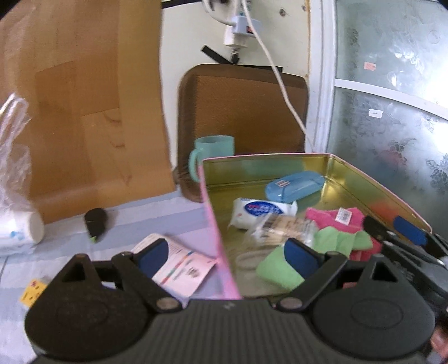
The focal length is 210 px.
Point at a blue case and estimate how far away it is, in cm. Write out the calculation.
Pixel: (294, 186)
Opposite edges: (290, 174), (300, 199)
Span in the image = √((300 - 290)² + (199 - 174)²) = 27 px
Actual span ≈ 5.2 cm
Distance = focal length · actual span / span in the image = 210 · 5.2 / 27 = 40.4 cm
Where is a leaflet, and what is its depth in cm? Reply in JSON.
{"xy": [182, 269], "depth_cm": 23.1}
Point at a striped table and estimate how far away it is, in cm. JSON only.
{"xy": [146, 218], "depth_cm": 34.2}
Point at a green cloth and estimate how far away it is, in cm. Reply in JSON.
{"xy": [280, 270], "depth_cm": 20.5}
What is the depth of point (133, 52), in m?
0.304
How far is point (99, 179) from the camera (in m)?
0.390
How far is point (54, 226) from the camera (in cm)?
29.9
